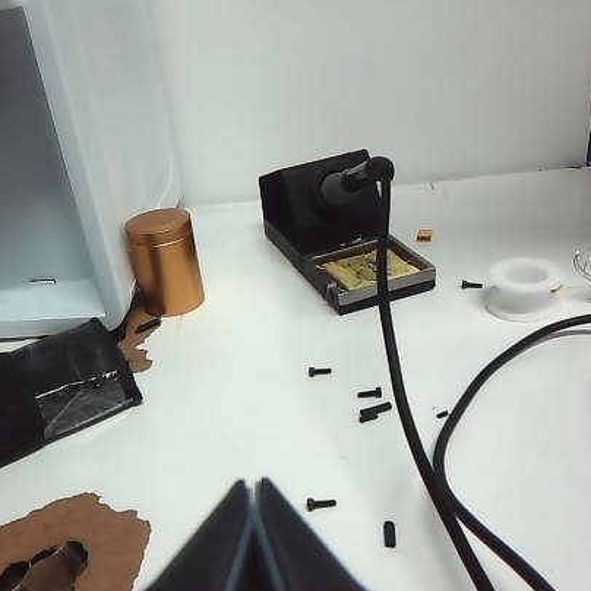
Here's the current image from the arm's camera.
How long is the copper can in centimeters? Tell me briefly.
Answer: Approximately 7.5 centimetres.
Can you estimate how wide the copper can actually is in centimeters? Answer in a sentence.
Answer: I'd put it at 4.4 centimetres.
